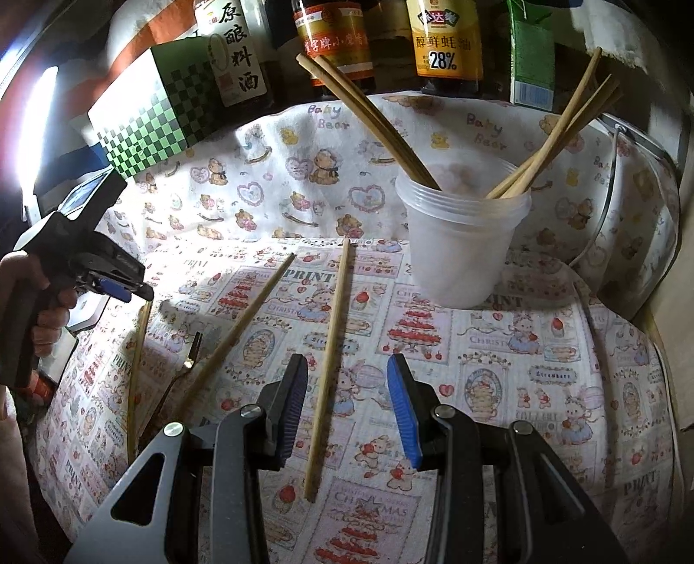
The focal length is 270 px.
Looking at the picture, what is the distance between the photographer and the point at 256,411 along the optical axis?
7.3 cm

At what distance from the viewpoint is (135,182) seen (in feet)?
0.922

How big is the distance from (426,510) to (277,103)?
363mm

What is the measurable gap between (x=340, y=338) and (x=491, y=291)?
13.3 centimetres

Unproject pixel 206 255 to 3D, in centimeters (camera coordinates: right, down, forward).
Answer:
(-19.2, -5.0, 32.5)

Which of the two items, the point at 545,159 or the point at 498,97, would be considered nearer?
the point at 545,159

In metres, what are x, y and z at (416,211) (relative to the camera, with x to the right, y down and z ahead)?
(0.043, -0.051, 0.159)

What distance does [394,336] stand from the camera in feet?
0.657

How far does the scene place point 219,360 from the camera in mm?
207

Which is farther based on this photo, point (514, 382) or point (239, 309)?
point (239, 309)

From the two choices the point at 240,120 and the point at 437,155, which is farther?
the point at 240,120

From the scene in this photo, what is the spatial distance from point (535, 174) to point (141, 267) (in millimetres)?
326

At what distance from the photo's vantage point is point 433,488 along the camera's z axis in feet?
0.395

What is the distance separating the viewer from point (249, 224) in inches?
12.27

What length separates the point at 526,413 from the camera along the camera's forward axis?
5.40 inches

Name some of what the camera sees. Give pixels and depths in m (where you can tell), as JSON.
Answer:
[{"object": "clear plastic cup", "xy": [460, 247]}, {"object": "small fork", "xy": [187, 369], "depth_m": 0.204}, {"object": "printed cloth", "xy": [499, 369], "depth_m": 0.164}, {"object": "green checked box", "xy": [152, 113], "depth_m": 0.175}, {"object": "green carton", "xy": [531, 52]}]

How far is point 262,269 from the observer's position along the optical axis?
0.927 ft

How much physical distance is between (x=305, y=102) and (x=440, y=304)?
0.234m
